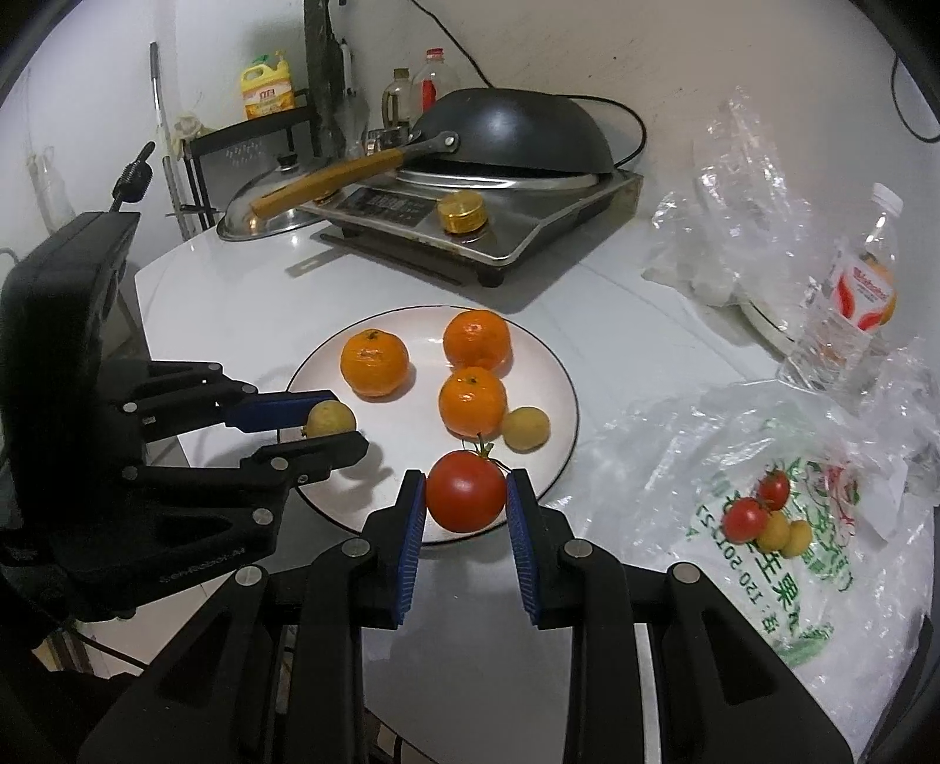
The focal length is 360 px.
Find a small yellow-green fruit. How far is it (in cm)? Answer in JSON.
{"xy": [524, 429], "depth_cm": 19.7}
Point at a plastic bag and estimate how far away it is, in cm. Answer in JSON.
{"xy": [685, 470], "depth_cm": 15.7}
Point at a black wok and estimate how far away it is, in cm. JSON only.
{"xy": [517, 133], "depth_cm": 34.4}
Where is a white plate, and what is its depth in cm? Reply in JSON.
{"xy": [547, 365], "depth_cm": 23.0}
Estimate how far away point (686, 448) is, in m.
0.151
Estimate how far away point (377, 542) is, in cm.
8.3
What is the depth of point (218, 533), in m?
0.089
